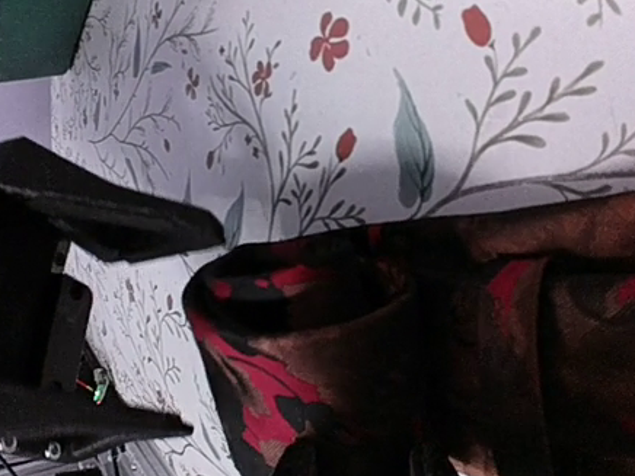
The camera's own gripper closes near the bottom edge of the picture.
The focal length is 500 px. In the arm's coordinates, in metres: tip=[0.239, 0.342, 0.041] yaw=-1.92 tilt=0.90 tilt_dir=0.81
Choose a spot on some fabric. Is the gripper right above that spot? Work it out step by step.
Fabric: at (608, 358)
Spot straight below the gripper: (363, 460)
Gap right in the image ≈ 0.041 m
Gap up in the image ≈ 0.029 m
Image right, in the arm's axes = (cos(yaw), sin(yaw)) = (cos(-1.92), sin(-1.92)) = (-0.342, -0.940)
Image up, in the arm's axes = (-sin(yaw), cos(yaw)) = (0.940, -0.342)
Move = gap right × image right + gap up × image up = 0.041 × (-0.342, -0.940) + 0.029 × (0.940, -0.342) = (0.013, -0.048) m
Target = tip + move = (0.239, 0.342) + (0.013, -0.048) = (0.252, 0.294) m
Distance to move = √(0.013² + (-0.048)²) = 0.050 m
Lined up (within 0.02 m)? 0.050 ≥ 0.02, so no
